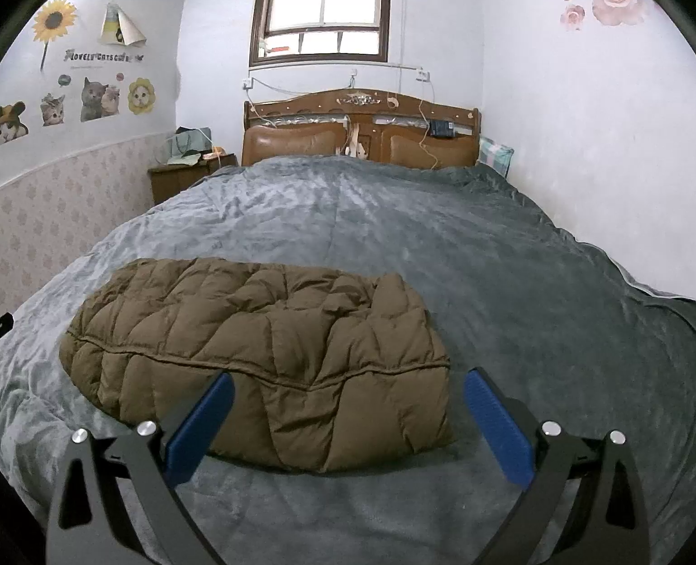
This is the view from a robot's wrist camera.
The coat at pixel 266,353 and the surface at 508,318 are 44.2 centimetres apart.
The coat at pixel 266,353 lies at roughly 24.9 centimetres from the camera.
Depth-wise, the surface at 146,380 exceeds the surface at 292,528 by 5.0 centimetres.
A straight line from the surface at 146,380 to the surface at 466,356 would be 41.8 centimetres long.
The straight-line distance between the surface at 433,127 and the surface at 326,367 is 211.3 centimetres.
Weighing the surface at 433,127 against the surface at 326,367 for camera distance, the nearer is the surface at 326,367.
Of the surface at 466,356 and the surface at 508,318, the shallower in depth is the surface at 466,356.
